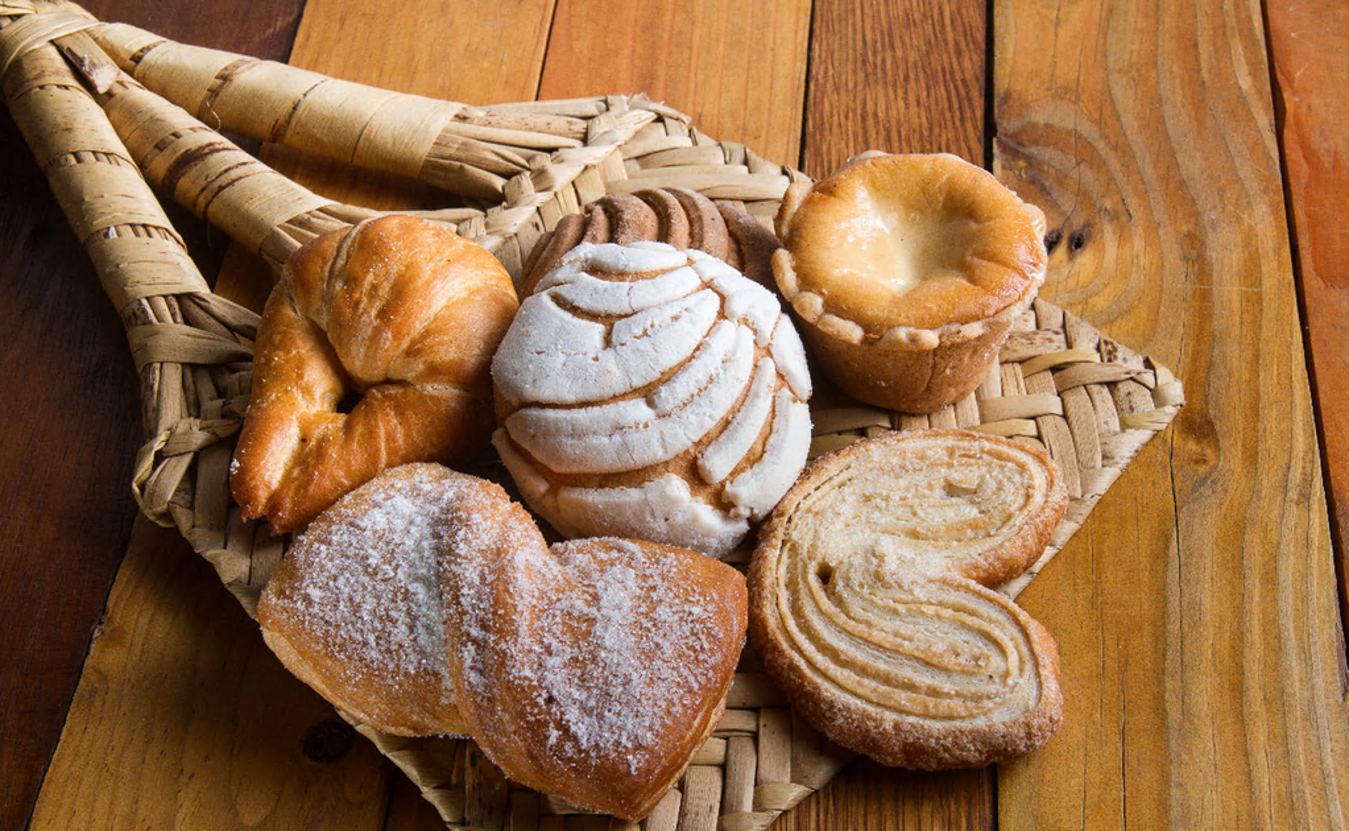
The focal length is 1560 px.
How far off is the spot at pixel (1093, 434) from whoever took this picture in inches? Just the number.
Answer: 18.7
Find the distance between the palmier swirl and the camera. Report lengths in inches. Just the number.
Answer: 16.8
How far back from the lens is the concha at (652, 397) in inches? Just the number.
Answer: 17.1
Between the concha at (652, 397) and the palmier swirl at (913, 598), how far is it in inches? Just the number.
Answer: 3.6
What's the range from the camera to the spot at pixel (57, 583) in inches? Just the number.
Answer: 19.0
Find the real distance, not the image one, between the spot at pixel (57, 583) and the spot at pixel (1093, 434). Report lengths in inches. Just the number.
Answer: 12.7
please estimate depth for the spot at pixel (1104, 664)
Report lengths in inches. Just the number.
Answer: 17.6
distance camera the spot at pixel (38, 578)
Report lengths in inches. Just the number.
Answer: 19.1
